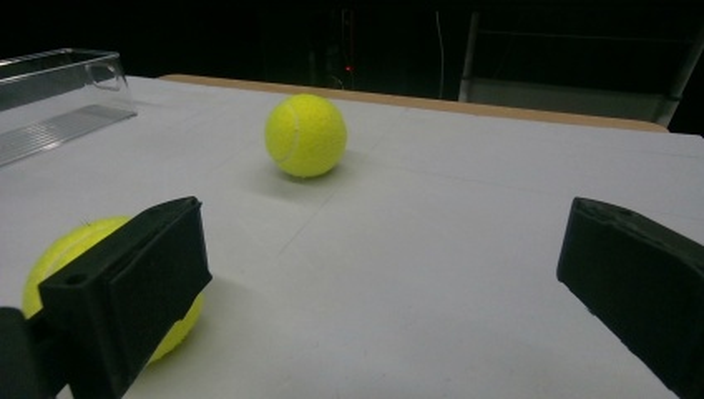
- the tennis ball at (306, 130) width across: 6.1 centimetres.
